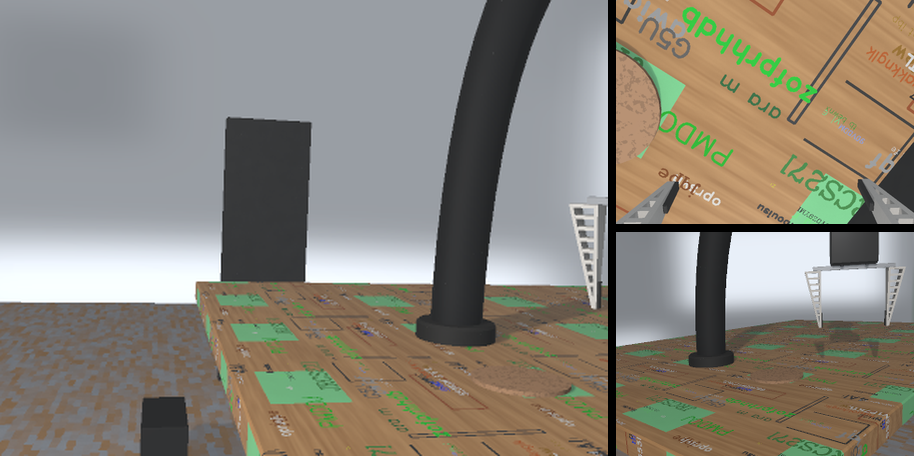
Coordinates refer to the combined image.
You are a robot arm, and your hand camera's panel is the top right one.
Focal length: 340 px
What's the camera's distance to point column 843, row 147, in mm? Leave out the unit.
251
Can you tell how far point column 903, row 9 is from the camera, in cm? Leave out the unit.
22.6
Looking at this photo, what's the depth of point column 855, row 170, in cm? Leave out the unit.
25.6
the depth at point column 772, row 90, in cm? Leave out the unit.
24.0
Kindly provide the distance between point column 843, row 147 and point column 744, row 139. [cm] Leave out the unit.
7.3
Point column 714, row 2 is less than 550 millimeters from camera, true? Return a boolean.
true
